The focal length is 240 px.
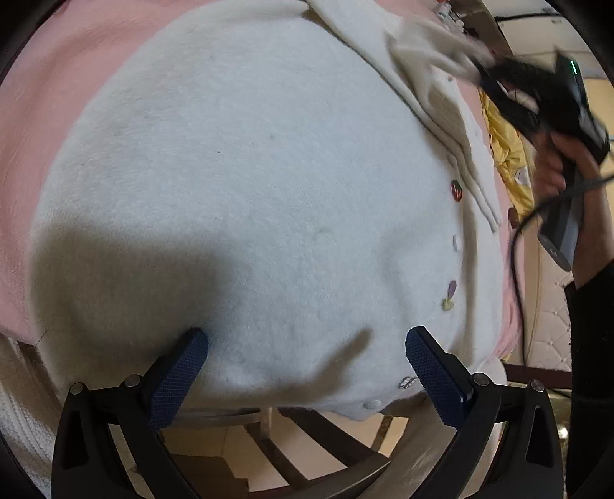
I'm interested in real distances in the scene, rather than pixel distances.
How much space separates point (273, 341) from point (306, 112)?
119mm

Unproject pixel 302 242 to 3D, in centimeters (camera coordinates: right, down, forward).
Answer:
(-0.2, -0.9, 11.0)

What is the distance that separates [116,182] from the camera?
0.06 m

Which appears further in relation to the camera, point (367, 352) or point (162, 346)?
point (367, 352)

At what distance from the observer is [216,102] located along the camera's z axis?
82mm

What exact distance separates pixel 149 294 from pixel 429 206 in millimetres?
194

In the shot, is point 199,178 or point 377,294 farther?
point 377,294

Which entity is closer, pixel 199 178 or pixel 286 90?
pixel 199 178

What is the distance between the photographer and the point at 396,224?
145 millimetres

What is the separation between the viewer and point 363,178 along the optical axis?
0.13 metres

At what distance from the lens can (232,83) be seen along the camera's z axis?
0.09m

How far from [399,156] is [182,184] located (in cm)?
14.3

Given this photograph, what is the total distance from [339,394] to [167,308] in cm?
11.3

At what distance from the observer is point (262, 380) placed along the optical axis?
0.11m

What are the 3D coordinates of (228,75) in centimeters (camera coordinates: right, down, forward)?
(-3.7, -8.9, 8.4)

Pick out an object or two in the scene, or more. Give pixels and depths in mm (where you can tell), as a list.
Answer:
- pink bed sheet (57, 115)
- yellow cloth (506, 146)
- white fleece cardigan (245, 184): 93 mm

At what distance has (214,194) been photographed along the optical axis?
86mm

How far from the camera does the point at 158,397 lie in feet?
0.18
